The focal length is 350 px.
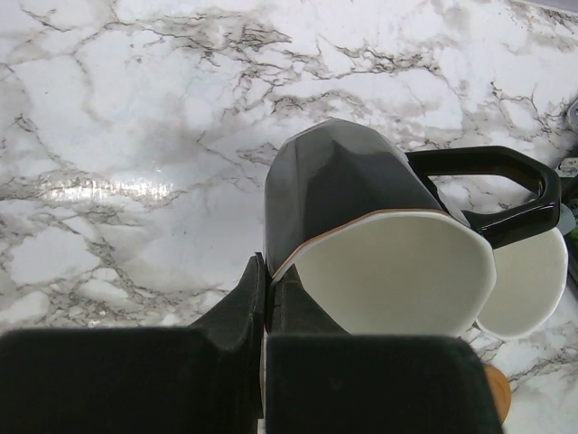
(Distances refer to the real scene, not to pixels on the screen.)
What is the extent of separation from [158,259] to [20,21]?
185 mm

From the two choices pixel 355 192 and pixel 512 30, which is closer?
pixel 355 192

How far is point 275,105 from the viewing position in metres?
0.287

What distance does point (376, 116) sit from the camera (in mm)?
313

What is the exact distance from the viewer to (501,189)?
1.184ft

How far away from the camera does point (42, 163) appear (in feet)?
0.813

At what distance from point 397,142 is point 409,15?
111mm

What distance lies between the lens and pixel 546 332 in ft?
1.326

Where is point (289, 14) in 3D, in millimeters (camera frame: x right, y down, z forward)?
(-2, -166, 282)

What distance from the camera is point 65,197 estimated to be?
0.835 ft

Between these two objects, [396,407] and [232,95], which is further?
[232,95]

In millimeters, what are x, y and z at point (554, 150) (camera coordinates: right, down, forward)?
(281, -76, 374)

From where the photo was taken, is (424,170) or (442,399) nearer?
(442,399)

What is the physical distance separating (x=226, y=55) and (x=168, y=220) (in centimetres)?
13.5

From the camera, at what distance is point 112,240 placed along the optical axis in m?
0.266

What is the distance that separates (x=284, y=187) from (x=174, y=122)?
0.159m

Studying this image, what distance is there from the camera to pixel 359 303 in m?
0.155
